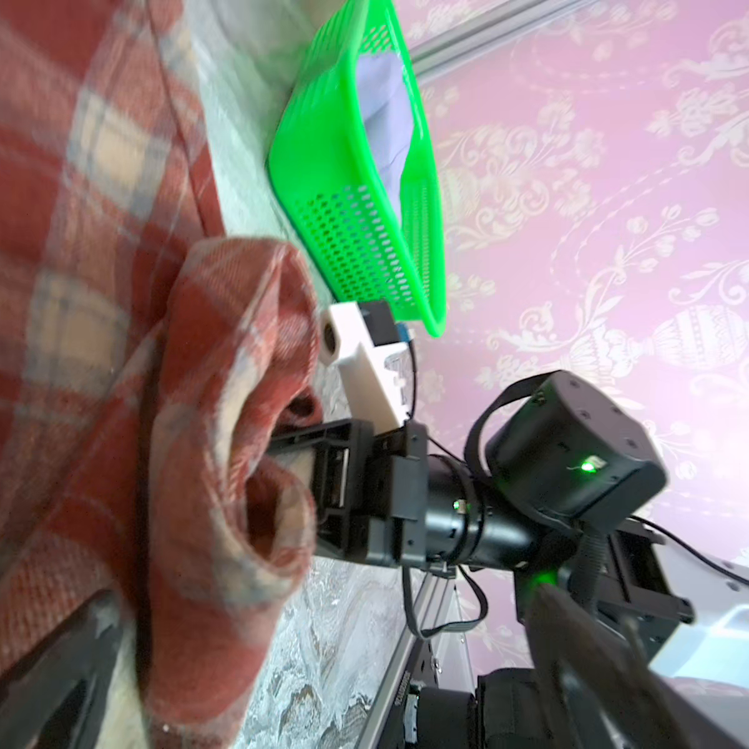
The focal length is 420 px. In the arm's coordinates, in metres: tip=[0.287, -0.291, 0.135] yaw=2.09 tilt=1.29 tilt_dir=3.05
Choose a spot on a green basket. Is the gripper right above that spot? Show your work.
Green basket: at (354, 214)
Spot straight below the gripper: (13, 597)
Gap right in the image ≈ 0.148 m
Gap up in the image ≈ 0.256 m
Image right, in the arm's axes = (cos(yaw), sin(yaw)) = (cos(2.09), sin(2.09)) = (-0.496, 0.868)
Image up, in the arm's axes = (-sin(yaw), cos(yaw)) = (-0.868, -0.496)
Move = gap right × image right + gap up × image up = 0.148 × (-0.496, 0.868) + 0.256 × (-0.868, -0.496) = (-0.296, 0.001) m
Goal = tip + move = (0.287, -0.291) + (-0.296, 0.001) = (-0.009, -0.290) m
Length of the move = √((-0.296)² + 0.001²) = 0.296 m
Lined up (within 0.02 m)? 0.296 ≥ 0.02, so no
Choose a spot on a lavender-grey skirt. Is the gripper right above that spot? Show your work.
Lavender-grey skirt: at (385, 110)
Spot straight below the gripper: (13, 597)
Gap right in the image ≈ 0.156 m
Gap up in the image ≈ 0.368 m
Image right, in the arm's axes = (cos(yaw), sin(yaw)) = (cos(2.09), sin(2.09)) = (-0.496, 0.868)
Image up, in the arm's axes = (-sin(yaw), cos(yaw)) = (-0.868, -0.496)
Move = gap right × image right + gap up × image up = 0.156 × (-0.496, 0.868) + 0.368 × (-0.868, -0.496) = (-0.397, -0.047) m
Goal = tip + move = (0.287, -0.291) + (-0.397, -0.047) = (-0.110, -0.338) m
Length of the move = √((-0.397)² + (-0.047)²) = 0.400 m
Lined up (within 0.02 m)? 0.400 ≥ 0.02, so no
